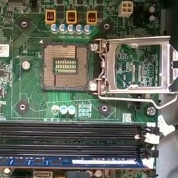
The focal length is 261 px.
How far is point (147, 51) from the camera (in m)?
0.241
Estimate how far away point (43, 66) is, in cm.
24.0
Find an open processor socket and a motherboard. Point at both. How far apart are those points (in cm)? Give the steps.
Open processor socket: at (65, 64), depth ≈ 23.9 cm
Motherboard: at (12, 70), depth ≈ 24.0 cm
Offset in the image plane ≈ 4.9 cm
Depth offset = 24.0 - 23.9 = 0.1 cm
Distance = √(offset in the image plane² + depth offset²) = √(4.9² + 0.1²) = 4.9 cm
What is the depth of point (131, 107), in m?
0.242
